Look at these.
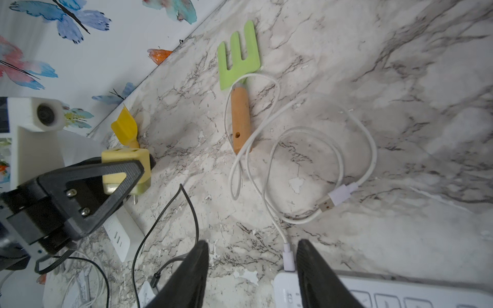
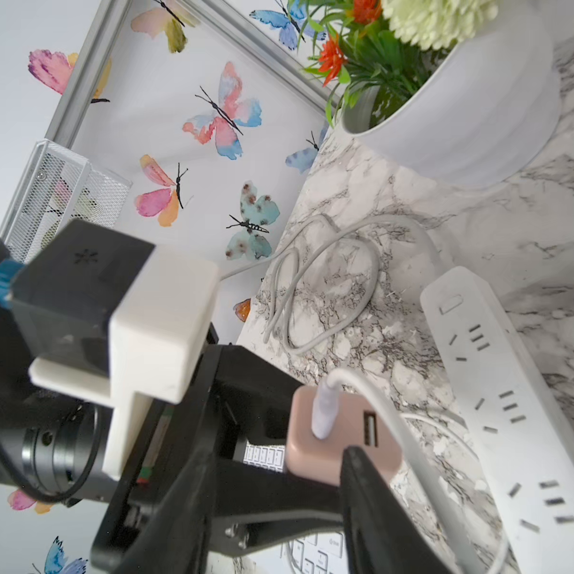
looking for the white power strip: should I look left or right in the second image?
right
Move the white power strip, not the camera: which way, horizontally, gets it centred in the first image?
right
